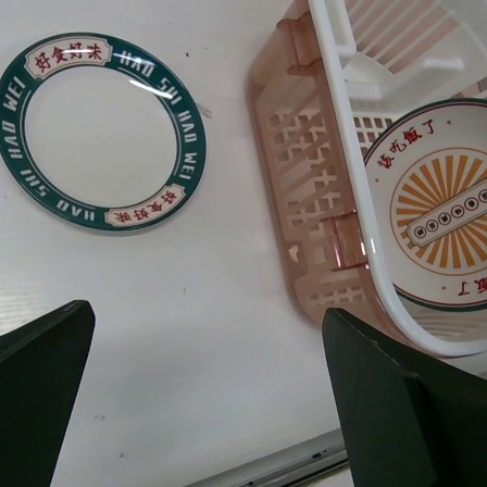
Operator: The dish rack at [294, 162] from the lettered-rim plate at [99, 130], distance?
a: 19.5 cm b: 9.4 cm
Robot: a
